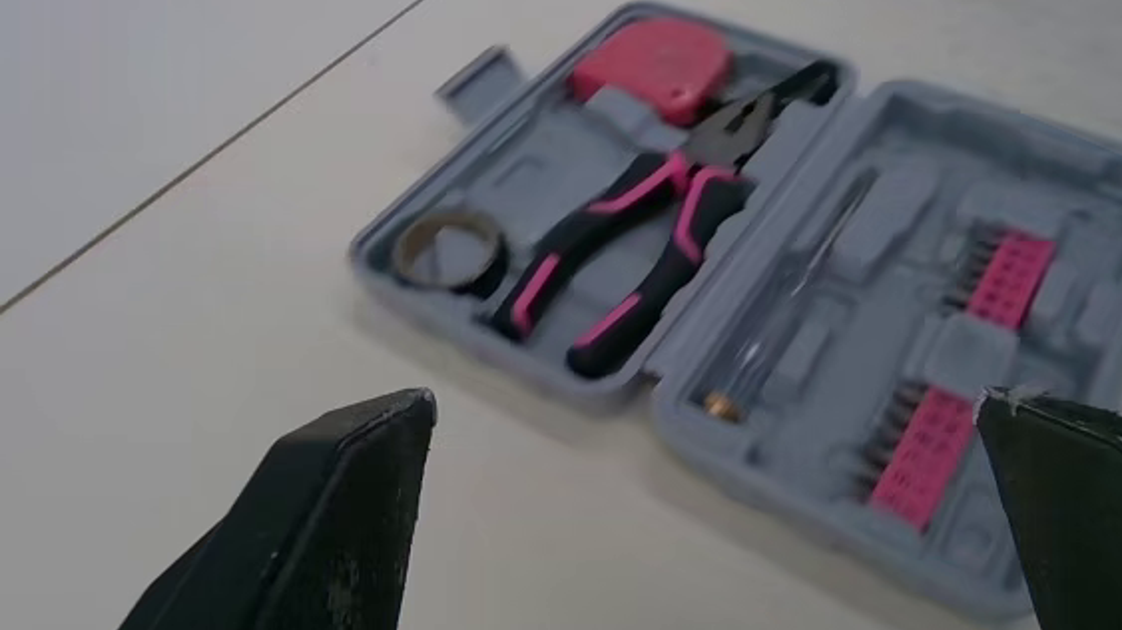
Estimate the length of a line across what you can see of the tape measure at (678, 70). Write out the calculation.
True size ≈ 6.1 cm
Opposite edges: (593, 47), (726, 83)
Size in the image = √((726 - 593)² + (83 - 47)²) = 138 px
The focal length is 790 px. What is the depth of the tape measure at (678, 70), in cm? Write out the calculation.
Distance from the camera = focal length · true size / size in the image = 790 · 6.1 / 138 = 34.9 cm
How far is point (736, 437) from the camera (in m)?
0.223
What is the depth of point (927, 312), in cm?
25.8
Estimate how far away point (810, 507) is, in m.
0.208
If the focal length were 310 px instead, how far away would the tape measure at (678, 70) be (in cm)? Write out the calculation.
Distance from the camera = focal length · true size / size in the image = 310 · 6.1 / 138 = 13.7 cm
